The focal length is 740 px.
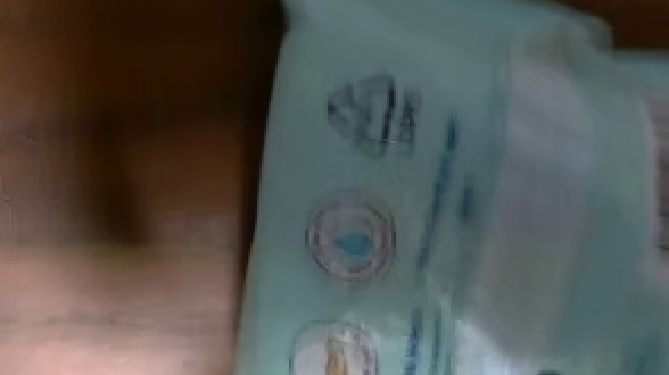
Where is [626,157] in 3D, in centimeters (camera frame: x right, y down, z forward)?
(4.5, -0.5, 11.4)

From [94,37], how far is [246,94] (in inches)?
0.97

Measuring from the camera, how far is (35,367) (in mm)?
120

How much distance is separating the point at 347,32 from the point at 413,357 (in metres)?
0.050

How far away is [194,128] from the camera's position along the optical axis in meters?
0.117

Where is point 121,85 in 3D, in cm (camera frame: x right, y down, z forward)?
(-3.3, -1.6, 11.3)

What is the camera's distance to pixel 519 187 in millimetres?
110

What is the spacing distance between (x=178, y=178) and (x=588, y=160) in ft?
0.209

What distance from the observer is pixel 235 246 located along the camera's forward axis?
122 millimetres

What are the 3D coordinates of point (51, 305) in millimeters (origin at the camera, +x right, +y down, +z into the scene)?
(-46, 19, 119)

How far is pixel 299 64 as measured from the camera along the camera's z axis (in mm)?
107

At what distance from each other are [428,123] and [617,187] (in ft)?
0.104

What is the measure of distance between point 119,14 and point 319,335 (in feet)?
0.188

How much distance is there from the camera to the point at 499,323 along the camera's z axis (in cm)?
11.4

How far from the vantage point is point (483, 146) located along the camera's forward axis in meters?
0.108

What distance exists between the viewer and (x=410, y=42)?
10.8 centimetres

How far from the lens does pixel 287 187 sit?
10.9 centimetres

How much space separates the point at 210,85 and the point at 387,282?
0.041 metres
